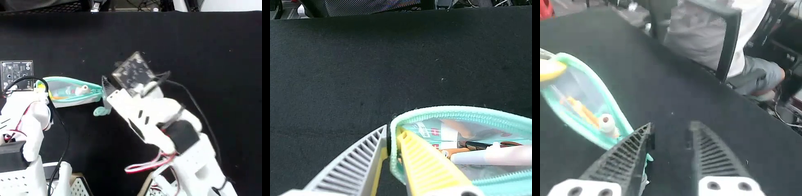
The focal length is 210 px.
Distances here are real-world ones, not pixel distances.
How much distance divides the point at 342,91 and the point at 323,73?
4.6cm

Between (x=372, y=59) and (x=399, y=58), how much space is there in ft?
0.138

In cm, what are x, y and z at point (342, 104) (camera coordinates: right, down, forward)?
(-8.6, 0.9, 30.6)

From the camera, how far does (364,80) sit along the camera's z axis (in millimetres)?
317

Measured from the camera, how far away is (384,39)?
1.113 ft

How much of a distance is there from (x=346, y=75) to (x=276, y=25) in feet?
0.563

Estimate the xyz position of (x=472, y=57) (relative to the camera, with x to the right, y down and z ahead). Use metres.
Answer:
(0.109, -0.061, 0.315)

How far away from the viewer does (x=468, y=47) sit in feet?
1.056

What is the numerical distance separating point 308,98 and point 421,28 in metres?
0.210

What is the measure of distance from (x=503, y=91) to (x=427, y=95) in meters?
0.108

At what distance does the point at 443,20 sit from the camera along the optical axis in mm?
342

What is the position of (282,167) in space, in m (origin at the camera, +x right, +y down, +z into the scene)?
(-0.159, 0.094, 0.280)

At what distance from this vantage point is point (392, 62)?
324 mm

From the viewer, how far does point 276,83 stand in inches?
12.87

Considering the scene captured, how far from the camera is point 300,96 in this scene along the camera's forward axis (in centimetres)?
31.6

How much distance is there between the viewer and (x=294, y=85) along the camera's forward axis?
1.059ft

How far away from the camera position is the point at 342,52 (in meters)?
0.337

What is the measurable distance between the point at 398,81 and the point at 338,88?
0.092 m
